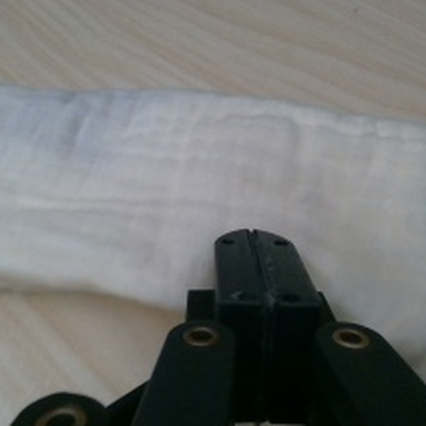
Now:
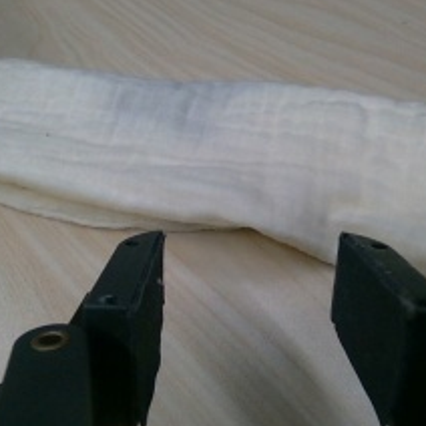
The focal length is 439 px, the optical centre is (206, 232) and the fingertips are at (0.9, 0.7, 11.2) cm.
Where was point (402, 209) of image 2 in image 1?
[336, 270]
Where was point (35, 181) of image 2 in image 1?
out of view
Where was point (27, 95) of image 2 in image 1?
out of view
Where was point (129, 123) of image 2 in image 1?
[0, 148]
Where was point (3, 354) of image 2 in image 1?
out of view
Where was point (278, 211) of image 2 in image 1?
[174, 276]
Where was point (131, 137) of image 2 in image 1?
[0, 168]
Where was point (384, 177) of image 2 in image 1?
[317, 221]
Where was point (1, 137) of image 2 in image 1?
out of view
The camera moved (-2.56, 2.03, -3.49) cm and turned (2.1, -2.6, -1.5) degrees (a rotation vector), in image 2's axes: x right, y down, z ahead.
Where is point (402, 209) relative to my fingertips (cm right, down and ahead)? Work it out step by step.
In image 1: (336, 270)
Lens distortion: small
Without the rotation = (336, 270) rotated by (-2.1, 2.6, 1.5) degrees = (357, 291)
Parallax in y = 291 - 209 = 82 px
Pixels from centre = 291 - 232 = 59 px
Depth = (focal length × move down - pixels from centre × move ahead) / parallax = (439 × 2.03 - 59 × (-3.49)) / 82 = (891.17 - (-205.91)) / 82 = 1097.08 / 82 = 13.4 cm
Right of the camera = (x - centre x) × depth / focal length = (402 - 206) × 13.4 / 439 = 6.0 cm
Down from the camera = (y - centre y) × depth / focal length = (209 - 232) × 13.4 / 439 = -0.7 cm
Offset = (right, down, depth) - fingertips = (6.0, -0.7, 13.4) - (0.9, 0.7, 11.2) = (5.1, -1.4, 2.2) cm
Between the fingers? no
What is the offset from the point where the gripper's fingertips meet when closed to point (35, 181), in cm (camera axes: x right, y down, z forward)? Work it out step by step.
In image 1: out of view, so can't triangulate
Estimated depth ≈ 16.5 cm
Right of the camera = (x - centre x) × depth / focal length = (35 - 206) × 16.5 / 439 = -6.4 cm
Down from the camera = (y - centre y) × depth / focal length = (181 - 232) × 16.5 / 439 = -1.9 cm
Offset = (right, down, depth) - fingertips = (-6.4, -1.9, 16.5) - (0.9, 0.7, 11.2) = (-7.3, -2.6, 5.3) cm
Between the fingers? no
